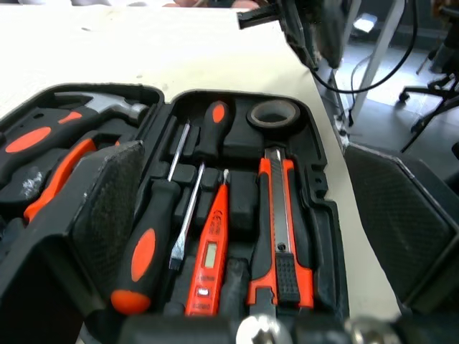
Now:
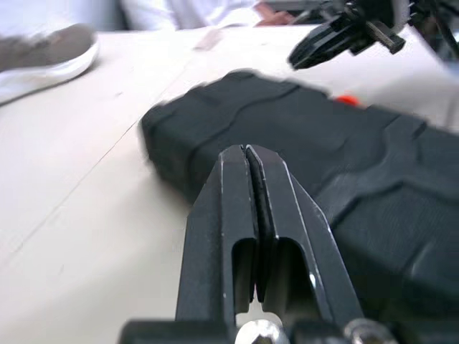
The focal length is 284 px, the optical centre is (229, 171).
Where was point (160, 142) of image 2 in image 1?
out of view
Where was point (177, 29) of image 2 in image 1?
[68, 5]
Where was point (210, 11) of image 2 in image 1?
out of view
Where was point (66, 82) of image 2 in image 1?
out of view
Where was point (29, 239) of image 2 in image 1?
out of view
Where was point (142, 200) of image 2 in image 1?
out of view
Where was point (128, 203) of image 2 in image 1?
out of view
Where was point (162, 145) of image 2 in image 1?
out of view
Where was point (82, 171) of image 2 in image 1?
out of view
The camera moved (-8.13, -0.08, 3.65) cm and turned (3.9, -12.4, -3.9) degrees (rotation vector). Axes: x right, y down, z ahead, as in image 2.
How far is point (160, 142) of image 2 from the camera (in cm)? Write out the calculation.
In image 1: out of view, so can't triangulate
Estimated depth ≈ 22.0 cm
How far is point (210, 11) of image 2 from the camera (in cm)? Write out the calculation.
In image 1: out of view, so can't triangulate
Estimated depth ≈ 91.0 cm
